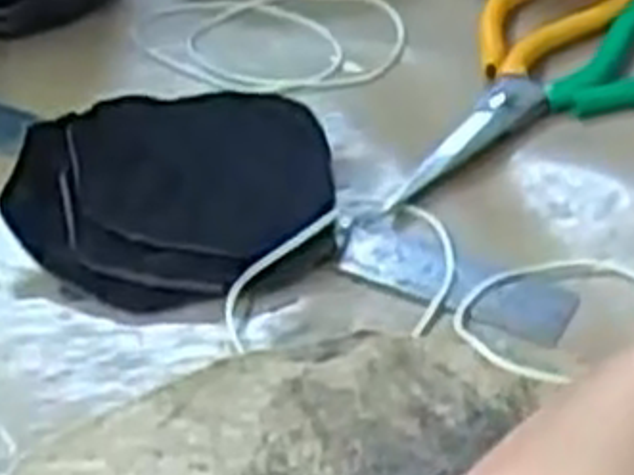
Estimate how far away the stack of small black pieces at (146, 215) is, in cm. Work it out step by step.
Opposite edges: (0, 207), (335, 190)
Physical size: about 11.8 cm
Size in pixels = sqrt((335 - 0)^2 + (207 - 190)^2) = 335 px
Focal length: about 1390 px
Depth = focal length * physical size / size in pixels = 1390 * 11.8 / 335 = 49.0 cm
